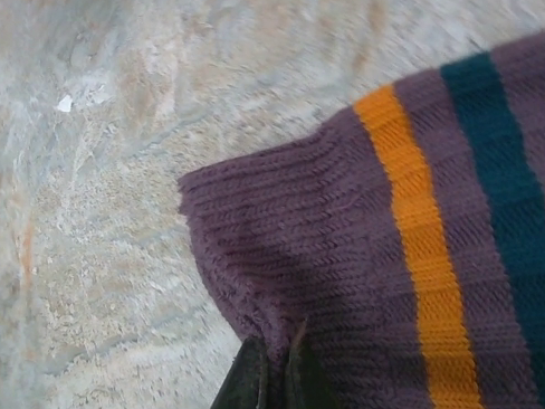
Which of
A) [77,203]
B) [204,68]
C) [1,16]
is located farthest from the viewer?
[1,16]

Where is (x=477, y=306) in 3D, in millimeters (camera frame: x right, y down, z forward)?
(37, 19, 80)

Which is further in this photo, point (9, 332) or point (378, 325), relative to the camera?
point (9, 332)

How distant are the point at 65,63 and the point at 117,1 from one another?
4.0 centimetres

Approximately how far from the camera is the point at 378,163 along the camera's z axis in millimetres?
97

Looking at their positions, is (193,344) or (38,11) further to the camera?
(38,11)

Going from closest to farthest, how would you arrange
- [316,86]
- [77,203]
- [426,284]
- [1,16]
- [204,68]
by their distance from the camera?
[426,284] < [316,86] < [204,68] < [77,203] < [1,16]

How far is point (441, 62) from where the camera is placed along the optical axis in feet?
0.348

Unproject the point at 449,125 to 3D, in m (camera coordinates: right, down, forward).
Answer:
(0.036, -0.016, 0.090)

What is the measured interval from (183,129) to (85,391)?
0.098 metres

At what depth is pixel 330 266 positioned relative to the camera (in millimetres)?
96

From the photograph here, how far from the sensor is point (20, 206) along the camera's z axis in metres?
0.197

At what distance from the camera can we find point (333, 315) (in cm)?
9.3

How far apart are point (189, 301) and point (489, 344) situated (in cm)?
8.6

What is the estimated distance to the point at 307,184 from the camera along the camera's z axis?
10.3 cm

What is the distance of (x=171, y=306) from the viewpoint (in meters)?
0.137

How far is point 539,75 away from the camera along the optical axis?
0.083m

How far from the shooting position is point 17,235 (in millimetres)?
194

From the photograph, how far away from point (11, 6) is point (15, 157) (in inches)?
3.98

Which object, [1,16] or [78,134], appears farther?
[1,16]

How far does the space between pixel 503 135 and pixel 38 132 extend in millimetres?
195

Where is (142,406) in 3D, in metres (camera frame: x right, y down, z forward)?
(-0.041, 0.063, 0.136)

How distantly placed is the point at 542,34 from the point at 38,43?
0.223 m
